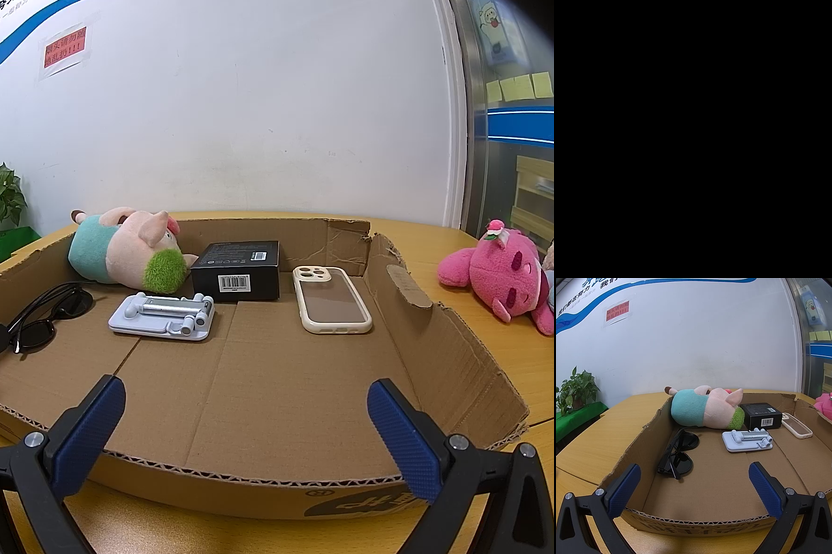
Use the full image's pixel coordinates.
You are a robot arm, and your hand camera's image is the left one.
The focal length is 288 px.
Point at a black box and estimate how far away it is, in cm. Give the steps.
Location: (237, 270)
Endpoints: (189, 273), (278, 270)
Span in pixels = √((278 − 189)² + (273 − 270)²) = 89 px
Real span ≈ 10.2 cm
Depth = focal length × real span ÷ span in pixels = 288 × 10.2 ÷ 89 = 33.0 cm
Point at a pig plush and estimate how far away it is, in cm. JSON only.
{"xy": [123, 252], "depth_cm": 32.4}
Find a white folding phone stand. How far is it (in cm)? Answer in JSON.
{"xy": [162, 318], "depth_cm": 28.4}
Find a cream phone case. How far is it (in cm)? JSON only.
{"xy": [330, 299], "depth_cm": 32.2}
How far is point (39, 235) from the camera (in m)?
1.032
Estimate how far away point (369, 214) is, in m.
0.839
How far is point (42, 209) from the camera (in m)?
0.975
